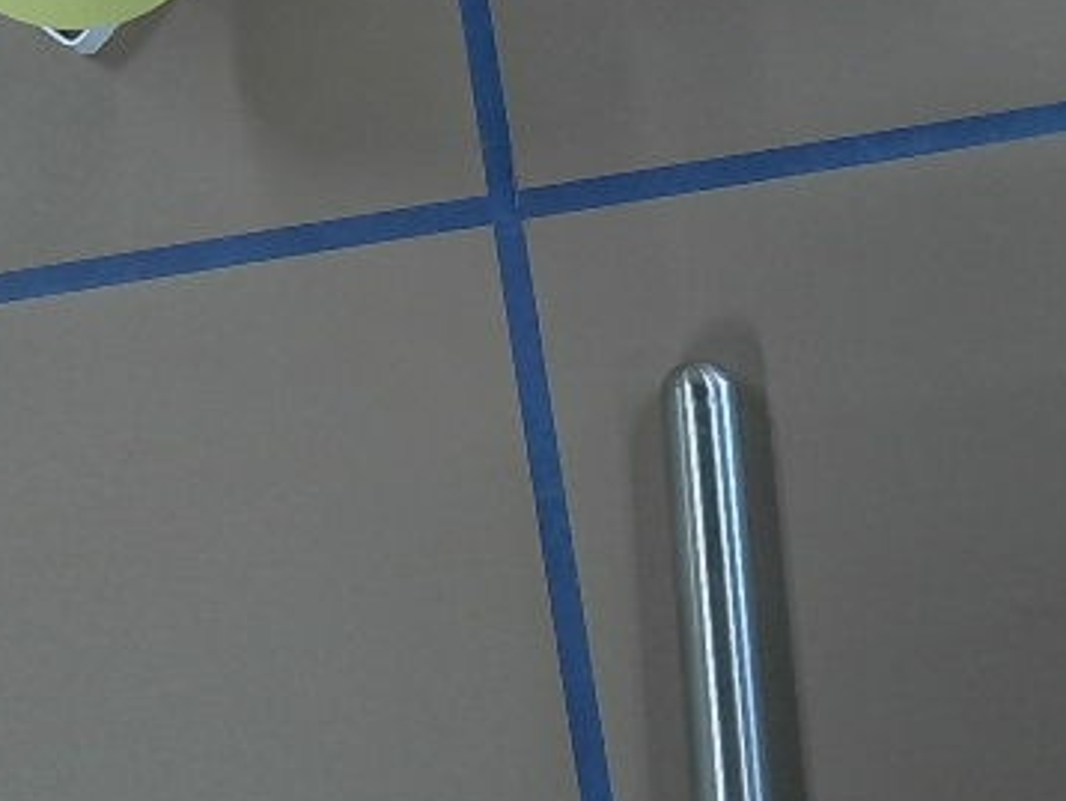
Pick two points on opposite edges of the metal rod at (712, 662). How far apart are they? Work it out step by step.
Real span ≈ 2.2 cm
Edge pixels: (686, 664), (757, 659)
Span in pixels = √((757 − 686)² + (664 − 659)²) = 71 px
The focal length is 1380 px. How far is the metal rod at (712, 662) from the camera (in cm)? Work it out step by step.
Depth = focal length × real span / span in pixels = 1380 × 2.2 / 71 = 42.8 cm
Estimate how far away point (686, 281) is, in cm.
44.7
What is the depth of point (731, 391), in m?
0.429
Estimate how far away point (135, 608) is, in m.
0.441
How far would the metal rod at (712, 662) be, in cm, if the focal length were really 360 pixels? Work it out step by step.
Depth = focal length × real span / span in pixels = 360 × 2.2 / 71 = 11.2 cm
